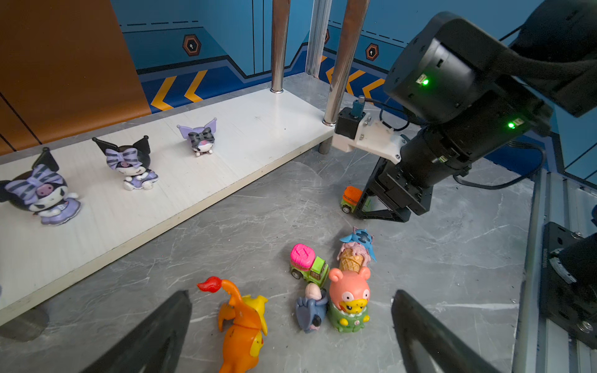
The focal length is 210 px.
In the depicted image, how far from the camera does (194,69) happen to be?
543mm

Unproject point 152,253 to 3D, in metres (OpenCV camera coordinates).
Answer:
(-0.178, 0.086, 0.271)

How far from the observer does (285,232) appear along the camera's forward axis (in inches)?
12.31

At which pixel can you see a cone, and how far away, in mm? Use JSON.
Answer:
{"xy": [355, 249], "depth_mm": 264}

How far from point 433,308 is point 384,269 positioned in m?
0.067

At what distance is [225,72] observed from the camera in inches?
23.91

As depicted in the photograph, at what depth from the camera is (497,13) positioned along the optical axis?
0.460m

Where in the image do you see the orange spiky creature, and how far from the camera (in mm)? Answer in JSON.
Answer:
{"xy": [243, 325], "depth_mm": 197}

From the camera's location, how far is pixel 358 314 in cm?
21.2

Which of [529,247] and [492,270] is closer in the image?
[492,270]

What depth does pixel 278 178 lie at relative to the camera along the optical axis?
1.270ft

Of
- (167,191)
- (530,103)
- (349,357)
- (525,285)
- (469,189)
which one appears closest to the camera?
(530,103)

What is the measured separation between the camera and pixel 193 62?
1.755 feet

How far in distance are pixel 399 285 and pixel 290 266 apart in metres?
0.146

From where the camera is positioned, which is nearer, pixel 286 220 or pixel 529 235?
pixel 286 220

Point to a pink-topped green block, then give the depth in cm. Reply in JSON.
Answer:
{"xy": [307, 263], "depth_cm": 24.9}

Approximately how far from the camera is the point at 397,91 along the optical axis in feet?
0.614

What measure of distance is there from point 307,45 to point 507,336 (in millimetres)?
869

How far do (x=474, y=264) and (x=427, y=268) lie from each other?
80 millimetres

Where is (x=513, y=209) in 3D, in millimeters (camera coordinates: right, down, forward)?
(427, 47, 400)
